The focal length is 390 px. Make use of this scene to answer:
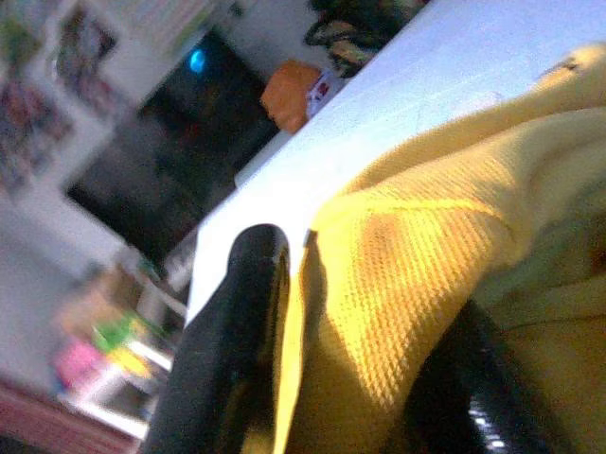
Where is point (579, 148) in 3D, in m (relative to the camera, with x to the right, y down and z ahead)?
(0.064, -0.019, 0.090)

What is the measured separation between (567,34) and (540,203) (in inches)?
14.48

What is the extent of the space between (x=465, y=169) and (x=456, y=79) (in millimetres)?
426

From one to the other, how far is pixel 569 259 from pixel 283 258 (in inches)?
2.90

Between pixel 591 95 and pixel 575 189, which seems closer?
pixel 575 189

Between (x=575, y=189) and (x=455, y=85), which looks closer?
(x=575, y=189)

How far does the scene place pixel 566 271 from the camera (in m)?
0.097

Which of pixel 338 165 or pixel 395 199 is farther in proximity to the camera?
pixel 338 165

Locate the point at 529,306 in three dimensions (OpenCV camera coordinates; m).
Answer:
(0.055, 0.020, 0.095)

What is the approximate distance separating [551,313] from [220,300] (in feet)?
0.266

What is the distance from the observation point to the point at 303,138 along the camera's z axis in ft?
2.368

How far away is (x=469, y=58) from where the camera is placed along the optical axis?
1.488ft

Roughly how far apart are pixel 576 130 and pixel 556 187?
2.0cm

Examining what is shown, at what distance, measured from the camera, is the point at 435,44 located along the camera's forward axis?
56.3cm

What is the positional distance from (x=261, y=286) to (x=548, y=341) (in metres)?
0.071

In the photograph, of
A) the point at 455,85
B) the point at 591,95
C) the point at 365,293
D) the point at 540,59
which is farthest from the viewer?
the point at 455,85

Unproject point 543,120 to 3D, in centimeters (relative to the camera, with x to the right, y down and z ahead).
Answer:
(5.8, -2.6, 9.5)

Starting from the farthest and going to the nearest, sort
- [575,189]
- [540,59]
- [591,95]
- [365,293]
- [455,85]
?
1. [455,85]
2. [540,59]
3. [591,95]
4. [575,189]
5. [365,293]

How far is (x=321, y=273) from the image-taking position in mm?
68

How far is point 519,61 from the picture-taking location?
0.371 metres

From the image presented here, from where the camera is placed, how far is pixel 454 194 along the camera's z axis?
0.064 meters

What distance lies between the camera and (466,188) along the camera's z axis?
65 mm

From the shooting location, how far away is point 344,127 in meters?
0.609
